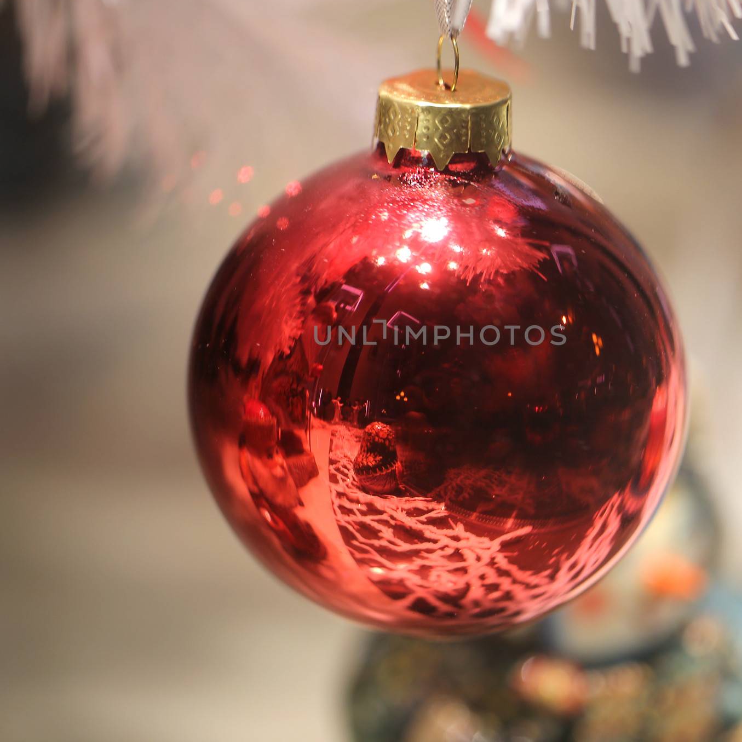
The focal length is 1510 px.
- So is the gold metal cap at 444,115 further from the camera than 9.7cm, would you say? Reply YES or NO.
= YES
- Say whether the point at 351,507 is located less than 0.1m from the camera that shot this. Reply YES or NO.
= NO
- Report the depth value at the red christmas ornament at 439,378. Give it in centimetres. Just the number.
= 19.5
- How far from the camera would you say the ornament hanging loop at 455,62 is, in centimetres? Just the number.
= 21.5
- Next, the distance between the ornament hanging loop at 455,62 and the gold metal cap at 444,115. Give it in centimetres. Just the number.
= 1.1
